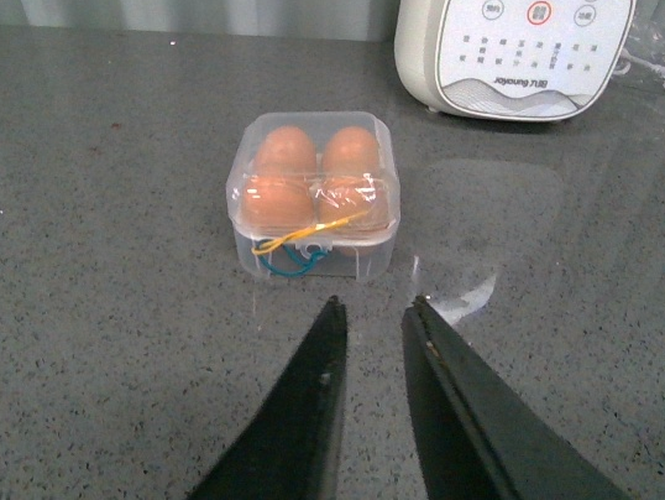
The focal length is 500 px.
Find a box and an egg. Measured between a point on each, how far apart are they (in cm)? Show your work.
Box: pixel (314, 177), depth: about 28.9 cm
Egg: pixel (352, 147), depth: about 30.0 cm
Offset across the image: about 3.0 cm
Depth offset = 30.0 - 28.9 = 1.1 cm
Total distance = sqrt(offset across the image^2 + depth offset^2) = sqrt(3.0^2 + 1.1^2) = 3.2 cm
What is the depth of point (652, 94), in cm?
56.7
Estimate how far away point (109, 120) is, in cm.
46.0
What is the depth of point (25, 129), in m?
0.440
